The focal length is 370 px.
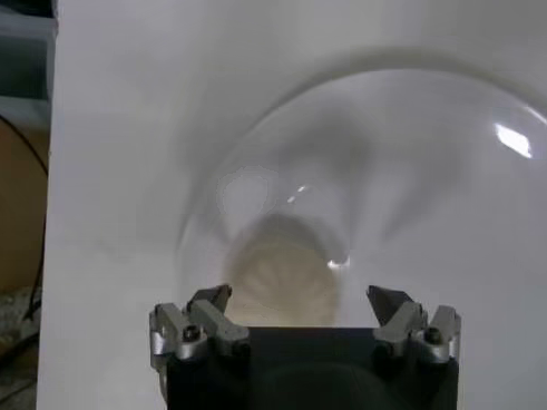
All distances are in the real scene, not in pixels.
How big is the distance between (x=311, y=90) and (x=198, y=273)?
5.88 inches

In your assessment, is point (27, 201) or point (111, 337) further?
point (27, 201)

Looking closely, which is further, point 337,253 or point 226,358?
point 337,253

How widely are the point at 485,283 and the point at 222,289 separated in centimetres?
19.9

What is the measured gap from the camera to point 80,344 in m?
0.28

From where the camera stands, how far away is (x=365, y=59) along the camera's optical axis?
264 mm

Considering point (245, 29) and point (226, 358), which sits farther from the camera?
point (245, 29)

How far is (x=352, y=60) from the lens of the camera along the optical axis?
264 mm

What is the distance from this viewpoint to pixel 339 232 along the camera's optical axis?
0.885 feet

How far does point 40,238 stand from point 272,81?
0.83m

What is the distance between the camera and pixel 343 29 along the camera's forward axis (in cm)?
26.2

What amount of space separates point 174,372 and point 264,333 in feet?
0.14

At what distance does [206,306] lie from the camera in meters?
0.17

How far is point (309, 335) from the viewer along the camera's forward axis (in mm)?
160

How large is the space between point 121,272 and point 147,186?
6.8 cm

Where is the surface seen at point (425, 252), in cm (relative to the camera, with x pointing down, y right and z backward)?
(3.5, 11.4, -27.0)

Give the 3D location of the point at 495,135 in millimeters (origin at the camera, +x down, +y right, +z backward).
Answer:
(-49, 155, -250)

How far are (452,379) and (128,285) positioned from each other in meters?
0.23

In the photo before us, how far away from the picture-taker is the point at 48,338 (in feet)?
0.93

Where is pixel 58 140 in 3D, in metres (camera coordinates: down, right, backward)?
(-0.047, -0.159, -0.273)

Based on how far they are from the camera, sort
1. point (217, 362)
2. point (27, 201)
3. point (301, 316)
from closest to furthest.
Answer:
point (217, 362), point (301, 316), point (27, 201)

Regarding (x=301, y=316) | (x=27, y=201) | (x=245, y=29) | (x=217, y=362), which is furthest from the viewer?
(x=27, y=201)

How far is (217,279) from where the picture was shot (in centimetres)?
26.6
